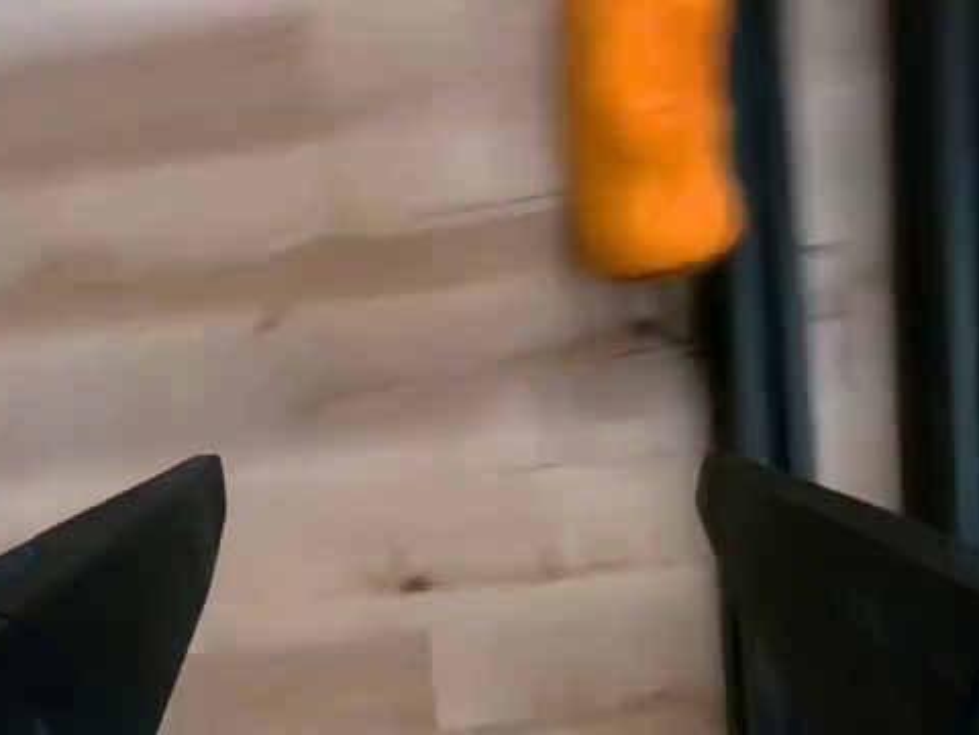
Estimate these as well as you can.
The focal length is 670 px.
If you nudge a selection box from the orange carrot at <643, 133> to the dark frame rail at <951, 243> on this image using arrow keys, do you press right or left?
Right
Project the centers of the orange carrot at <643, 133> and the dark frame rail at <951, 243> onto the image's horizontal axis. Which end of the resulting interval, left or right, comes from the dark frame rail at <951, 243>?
Right
